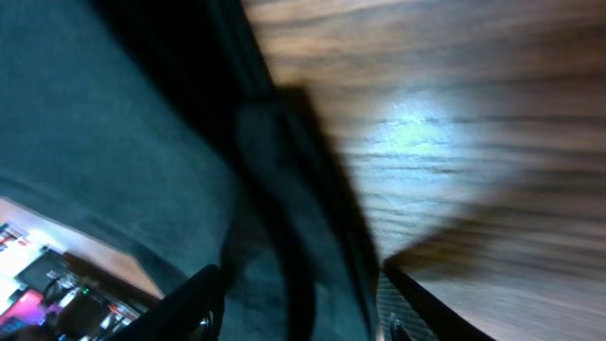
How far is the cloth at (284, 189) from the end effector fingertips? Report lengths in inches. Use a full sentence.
The Euclidean distance from the gripper fingertips to the cloth at (284, 189) is 1.3 in.
